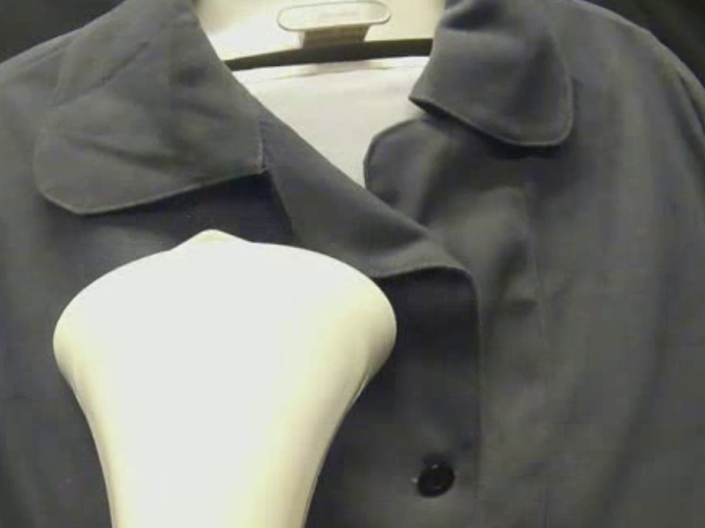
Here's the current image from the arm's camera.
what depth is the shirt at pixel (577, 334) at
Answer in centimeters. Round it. 19 cm
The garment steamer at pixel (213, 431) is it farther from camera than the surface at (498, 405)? no
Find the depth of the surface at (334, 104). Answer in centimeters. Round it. 20 cm
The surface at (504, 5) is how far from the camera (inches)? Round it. 8 in
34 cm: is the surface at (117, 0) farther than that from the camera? yes
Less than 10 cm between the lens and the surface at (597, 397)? no
